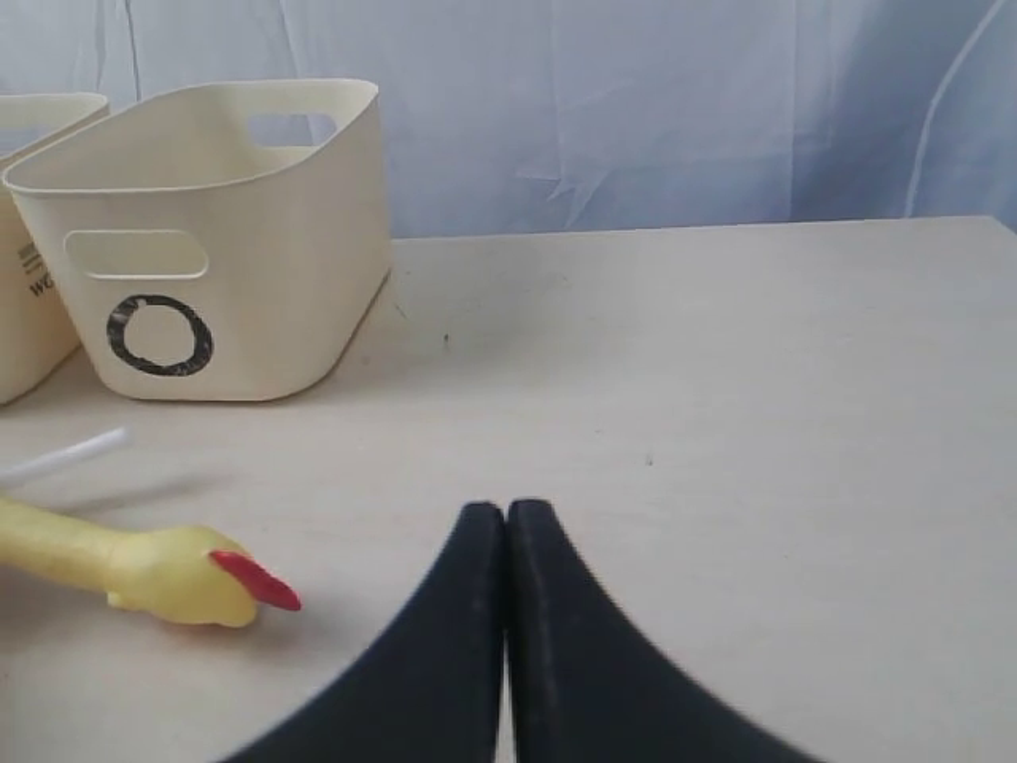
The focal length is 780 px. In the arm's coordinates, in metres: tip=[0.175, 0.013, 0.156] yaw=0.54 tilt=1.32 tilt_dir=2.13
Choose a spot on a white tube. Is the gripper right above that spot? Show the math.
White tube: at (112, 441)
Going straight down, the gripper lands: below the picture
Error right in the picture: about -0.212 m
Error up in the picture: about 0.232 m
Picture right, in the arm's axes = (cos(yaw), sin(yaw)) = (cos(0.54), sin(0.54)) = (0.858, 0.514)
Picture up, in the arm's axes = (-sin(yaw), cos(yaw)) = (-0.514, 0.858)
Move = error right * picture right + error up * picture up = -0.212 * (0.858, 0.514) + 0.232 * (-0.514, 0.858) = (-0.301, 0.090) m
Goal = tip + move = (0.175, 0.013) + (-0.301, 0.090) = (-0.126, 0.103) m
Distance to move = sqrt((-0.301)^2 + 0.090^2) = 0.314 m
Lined up (within 0.02 m)? 0.314 >= 0.02, so no
